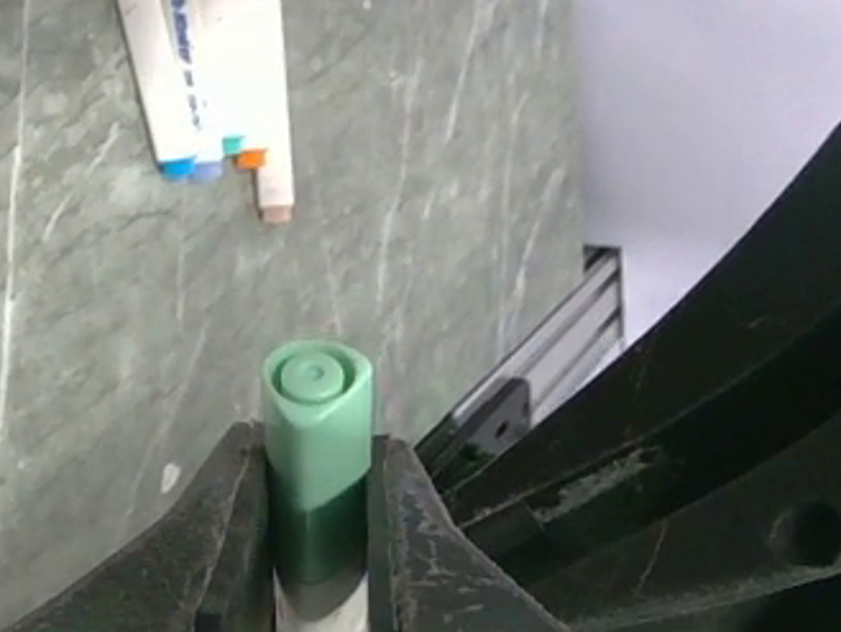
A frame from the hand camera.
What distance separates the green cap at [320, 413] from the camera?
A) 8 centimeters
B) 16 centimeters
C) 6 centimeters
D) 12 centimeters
D) 12 centimeters

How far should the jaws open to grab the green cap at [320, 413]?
1 centimeter.

